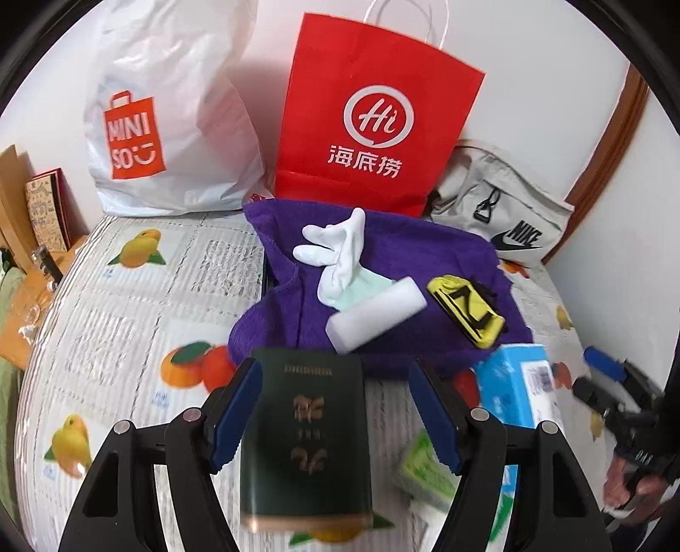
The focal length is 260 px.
Input: In this photo, does the spot at pixel 154,203 lie less than 40 centimetres from the point the shot was taken from? True or false?
Output: true
Input: Find the depth of the spot at pixel 128,314. No need to be exact.
Output: 20 centimetres
Input: What's the depth to the spot at pixel 417,87? No need to be exact.
Output: 23 centimetres
Input: how much farther is the spot at pixel 501,224 compared to the spot at pixel 147,180
No need to be exact.
Output: 15 centimetres
Input: Let me know whether the spot at pixel 149,111 is farther from the camera than 7.3 centimetres. True or false?
Output: true
Input: What depth does the camera see the spot at pixel 409,315 at? No need to be exact.
Output: 21 centimetres
